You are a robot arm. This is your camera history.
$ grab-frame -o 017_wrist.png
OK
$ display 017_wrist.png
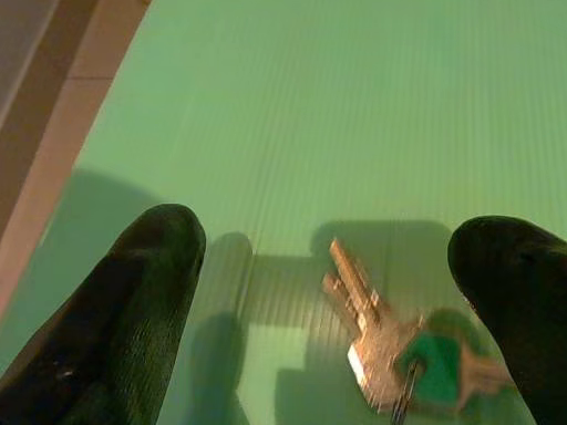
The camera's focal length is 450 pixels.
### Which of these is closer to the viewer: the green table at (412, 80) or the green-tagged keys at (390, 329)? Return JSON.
{"result": "green-tagged keys"}

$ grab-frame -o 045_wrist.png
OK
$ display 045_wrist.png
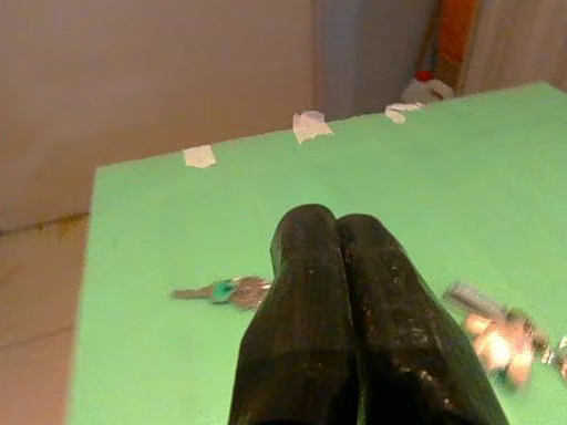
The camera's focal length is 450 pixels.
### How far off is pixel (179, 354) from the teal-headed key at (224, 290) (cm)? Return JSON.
{"result_cm": 5.9}

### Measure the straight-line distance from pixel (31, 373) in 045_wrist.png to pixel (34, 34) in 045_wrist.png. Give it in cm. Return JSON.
{"result_cm": 65.9}

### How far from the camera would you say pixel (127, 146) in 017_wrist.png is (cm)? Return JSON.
{"result_cm": 16.9}

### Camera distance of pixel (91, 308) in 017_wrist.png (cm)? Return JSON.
{"result_cm": 6.7}

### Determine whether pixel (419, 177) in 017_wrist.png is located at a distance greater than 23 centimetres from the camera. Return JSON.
{"result": false}

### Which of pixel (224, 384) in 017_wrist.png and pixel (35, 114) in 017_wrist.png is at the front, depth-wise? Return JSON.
{"result": "pixel (224, 384) in 017_wrist.png"}

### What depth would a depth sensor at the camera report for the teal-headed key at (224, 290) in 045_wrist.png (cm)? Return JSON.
{"result_cm": 34.2}

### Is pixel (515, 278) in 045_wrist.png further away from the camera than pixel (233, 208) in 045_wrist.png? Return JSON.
{"result": false}

